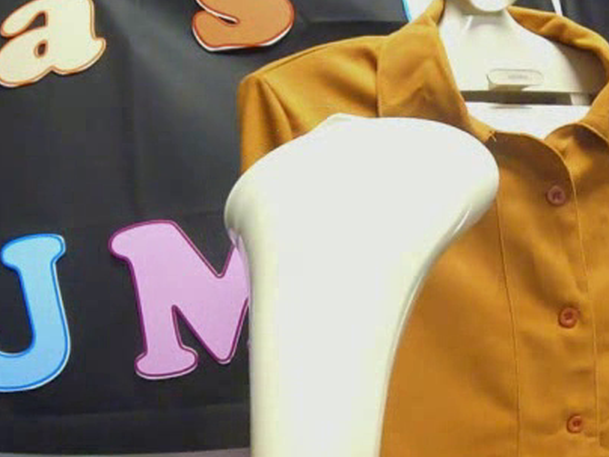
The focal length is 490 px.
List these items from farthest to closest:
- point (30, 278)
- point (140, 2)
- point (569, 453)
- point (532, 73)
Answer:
1. point (140, 2)
2. point (30, 278)
3. point (532, 73)
4. point (569, 453)

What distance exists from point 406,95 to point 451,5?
0.442 ft

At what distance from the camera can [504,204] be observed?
0.329 m

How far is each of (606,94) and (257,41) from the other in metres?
0.725

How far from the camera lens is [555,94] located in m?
0.356

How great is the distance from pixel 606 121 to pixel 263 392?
0.350 metres

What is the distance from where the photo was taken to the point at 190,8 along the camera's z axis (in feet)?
2.910

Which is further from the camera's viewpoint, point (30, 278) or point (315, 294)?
point (30, 278)

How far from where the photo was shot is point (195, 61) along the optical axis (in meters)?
0.883

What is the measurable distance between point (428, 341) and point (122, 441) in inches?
29.33

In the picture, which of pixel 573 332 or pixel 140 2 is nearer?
pixel 573 332

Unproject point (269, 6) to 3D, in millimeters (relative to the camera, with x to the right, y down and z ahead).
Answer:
(-73, -520, 910)

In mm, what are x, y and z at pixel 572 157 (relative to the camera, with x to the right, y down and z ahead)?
(202, -67, 334)

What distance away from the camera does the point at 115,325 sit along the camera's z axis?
0.823 metres

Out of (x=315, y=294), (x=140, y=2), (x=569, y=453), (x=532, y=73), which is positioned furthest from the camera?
(x=140, y=2)

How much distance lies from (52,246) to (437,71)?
75.7cm

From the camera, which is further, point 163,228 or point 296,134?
point 163,228

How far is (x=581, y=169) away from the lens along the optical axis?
0.333 meters

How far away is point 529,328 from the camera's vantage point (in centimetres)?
32.4

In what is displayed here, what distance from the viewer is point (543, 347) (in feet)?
1.055

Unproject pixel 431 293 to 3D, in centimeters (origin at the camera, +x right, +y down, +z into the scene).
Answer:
(8.7, 5.0, 32.6)

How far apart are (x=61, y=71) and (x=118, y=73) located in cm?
12.1

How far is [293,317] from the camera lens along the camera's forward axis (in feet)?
0.406
